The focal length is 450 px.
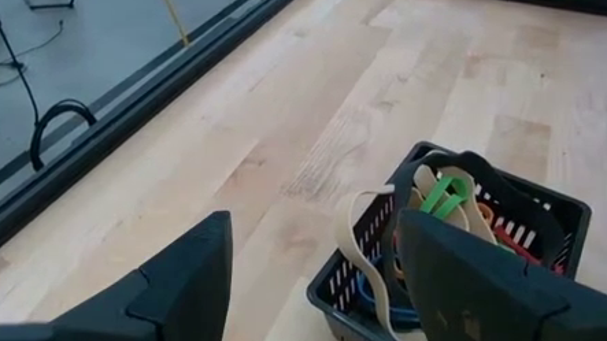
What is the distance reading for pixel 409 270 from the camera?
100 millimetres

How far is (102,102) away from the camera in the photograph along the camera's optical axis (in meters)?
1.826

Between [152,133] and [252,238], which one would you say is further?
[152,133]

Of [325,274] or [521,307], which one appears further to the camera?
[325,274]

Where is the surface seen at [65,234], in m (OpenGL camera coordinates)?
(-0.173, -0.047, -0.311)

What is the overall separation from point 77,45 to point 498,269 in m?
2.520

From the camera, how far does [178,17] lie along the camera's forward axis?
2412mm

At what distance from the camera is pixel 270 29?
1.800ft

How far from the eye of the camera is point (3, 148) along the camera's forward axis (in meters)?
1.603

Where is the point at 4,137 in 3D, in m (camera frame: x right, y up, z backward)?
(-1.177, 0.128, -1.649)

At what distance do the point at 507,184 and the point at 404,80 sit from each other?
205 mm

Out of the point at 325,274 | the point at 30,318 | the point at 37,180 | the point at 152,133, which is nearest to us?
the point at 325,274

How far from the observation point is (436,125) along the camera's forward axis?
1.352 ft

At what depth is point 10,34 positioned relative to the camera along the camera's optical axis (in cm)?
226.3

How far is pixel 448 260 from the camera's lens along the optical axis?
8.3cm

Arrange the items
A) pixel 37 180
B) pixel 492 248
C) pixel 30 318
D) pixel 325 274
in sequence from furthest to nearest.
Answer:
1. pixel 37 180
2. pixel 30 318
3. pixel 325 274
4. pixel 492 248

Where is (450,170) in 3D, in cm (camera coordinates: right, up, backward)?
(9.3, 0.0, -29.1)

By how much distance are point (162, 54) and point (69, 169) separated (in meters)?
1.932

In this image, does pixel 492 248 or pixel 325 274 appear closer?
pixel 492 248

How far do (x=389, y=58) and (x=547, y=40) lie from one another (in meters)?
0.192

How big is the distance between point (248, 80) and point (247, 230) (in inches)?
7.93

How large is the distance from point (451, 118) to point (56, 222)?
34.8cm

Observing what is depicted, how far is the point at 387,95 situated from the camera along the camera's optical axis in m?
0.446
